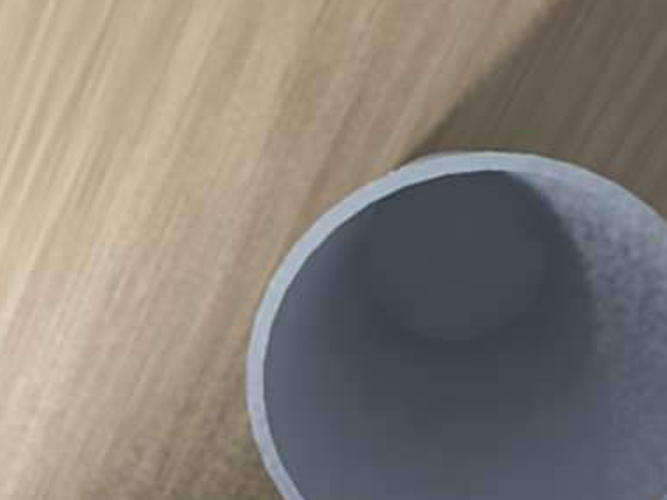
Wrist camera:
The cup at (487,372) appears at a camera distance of 22.0 cm.
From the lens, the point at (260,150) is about 23.5 cm away.
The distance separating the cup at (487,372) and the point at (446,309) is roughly 2.6 cm.
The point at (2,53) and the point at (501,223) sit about 15.1 cm from each other.
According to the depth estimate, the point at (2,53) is 23.5 cm from the camera.
